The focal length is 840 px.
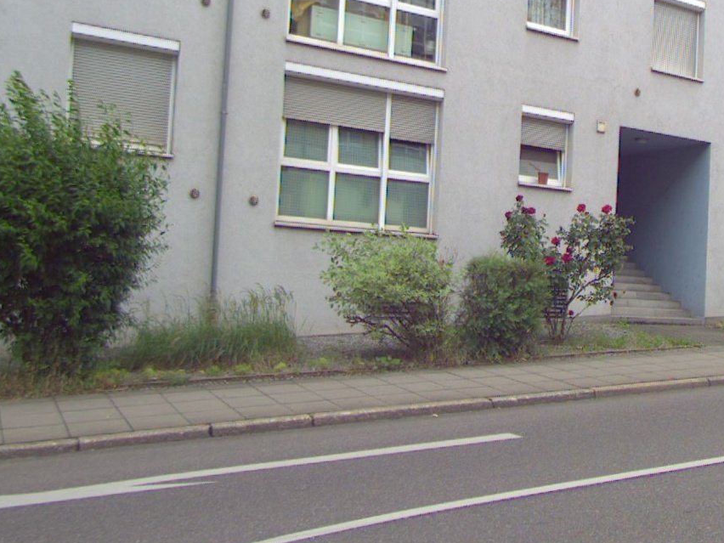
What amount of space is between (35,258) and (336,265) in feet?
12.5

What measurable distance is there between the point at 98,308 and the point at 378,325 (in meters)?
3.64

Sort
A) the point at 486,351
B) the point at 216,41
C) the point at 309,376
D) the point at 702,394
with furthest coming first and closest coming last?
the point at 216,41, the point at 486,351, the point at 309,376, the point at 702,394

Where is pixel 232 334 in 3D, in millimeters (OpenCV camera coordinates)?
(-1579, 748, 10781)

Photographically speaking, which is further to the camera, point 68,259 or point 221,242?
point 221,242

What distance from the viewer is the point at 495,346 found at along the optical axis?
38.9 ft

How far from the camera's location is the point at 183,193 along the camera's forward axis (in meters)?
12.4

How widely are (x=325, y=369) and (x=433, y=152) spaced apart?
511 cm

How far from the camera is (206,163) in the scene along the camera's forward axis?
12533 mm

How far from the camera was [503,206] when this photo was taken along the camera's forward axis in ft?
46.4

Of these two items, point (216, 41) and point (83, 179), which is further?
point (216, 41)

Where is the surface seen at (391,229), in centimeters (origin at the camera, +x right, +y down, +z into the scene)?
(43, -55, 1147)

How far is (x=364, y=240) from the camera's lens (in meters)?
11.6

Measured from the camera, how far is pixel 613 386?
976 cm

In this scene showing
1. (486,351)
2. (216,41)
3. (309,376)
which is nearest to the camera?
(309,376)

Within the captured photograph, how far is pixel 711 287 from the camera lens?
16.8 metres

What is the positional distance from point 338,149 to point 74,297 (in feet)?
18.1

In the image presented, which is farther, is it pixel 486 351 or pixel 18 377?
pixel 486 351

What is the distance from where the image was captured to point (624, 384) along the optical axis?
9784mm

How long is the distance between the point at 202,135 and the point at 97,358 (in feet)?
12.9

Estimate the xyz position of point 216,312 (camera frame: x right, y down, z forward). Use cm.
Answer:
(-177, 48, 1074)

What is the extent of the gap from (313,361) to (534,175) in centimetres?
630

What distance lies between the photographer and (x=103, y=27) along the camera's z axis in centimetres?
1193
